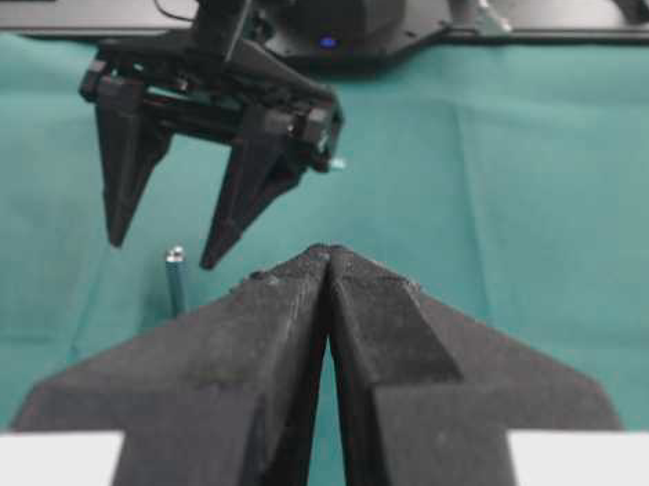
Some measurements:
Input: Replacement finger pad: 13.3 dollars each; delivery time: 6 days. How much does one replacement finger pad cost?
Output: One replacement finger pad costs 13.3 dollars.
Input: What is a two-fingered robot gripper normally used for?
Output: It is normally used for grasping and holding objects.
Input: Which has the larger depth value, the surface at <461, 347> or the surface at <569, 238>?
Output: The surface at <569, 238> is the farther one.
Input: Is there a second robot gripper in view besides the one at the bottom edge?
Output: Yes, another dark gripper is visible at the upper left.
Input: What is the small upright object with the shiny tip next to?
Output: It is next to the fingers of the dark gripper at the upper left.
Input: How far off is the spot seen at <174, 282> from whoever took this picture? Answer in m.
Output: The depth is 0.492 m.
